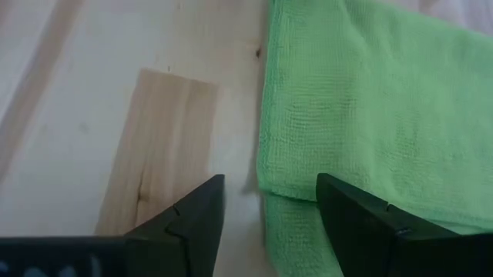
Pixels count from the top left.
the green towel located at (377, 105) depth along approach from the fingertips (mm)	41
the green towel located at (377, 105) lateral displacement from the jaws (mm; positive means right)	+62
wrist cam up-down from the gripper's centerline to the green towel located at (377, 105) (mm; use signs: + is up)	+25
